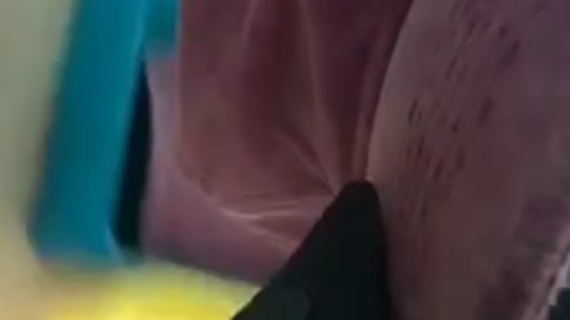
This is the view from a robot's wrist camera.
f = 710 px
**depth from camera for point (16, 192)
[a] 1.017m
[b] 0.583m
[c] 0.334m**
[c] 0.334m

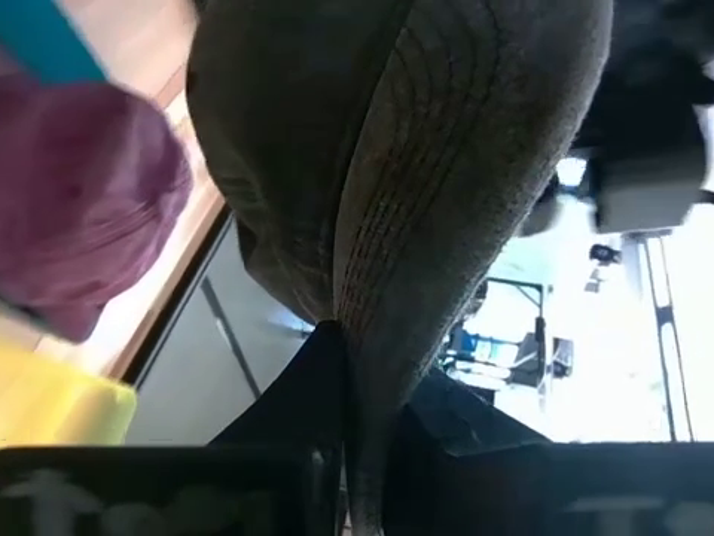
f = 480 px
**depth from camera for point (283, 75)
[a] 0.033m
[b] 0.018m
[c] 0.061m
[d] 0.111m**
[d] 0.111m

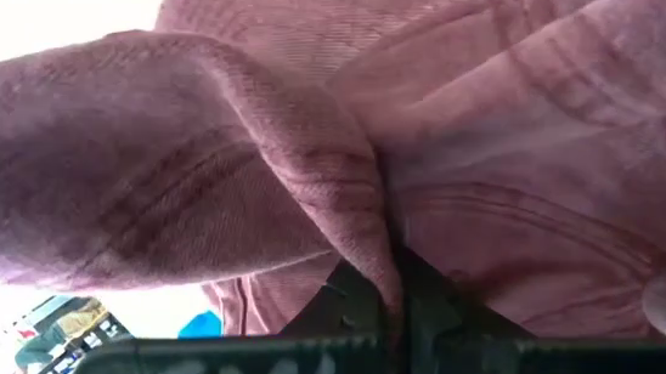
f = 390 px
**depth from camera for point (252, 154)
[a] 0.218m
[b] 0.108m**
[b] 0.108m

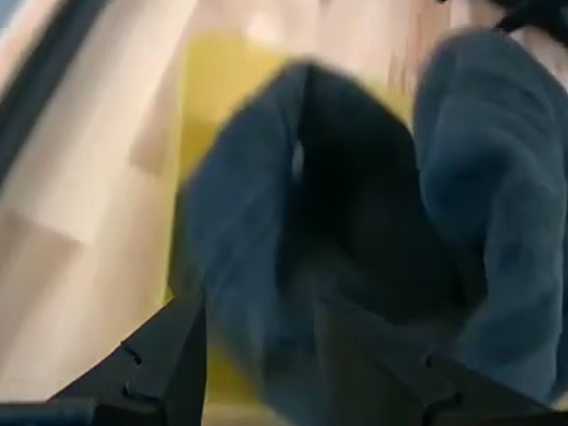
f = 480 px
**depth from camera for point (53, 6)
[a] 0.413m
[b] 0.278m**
[b] 0.278m

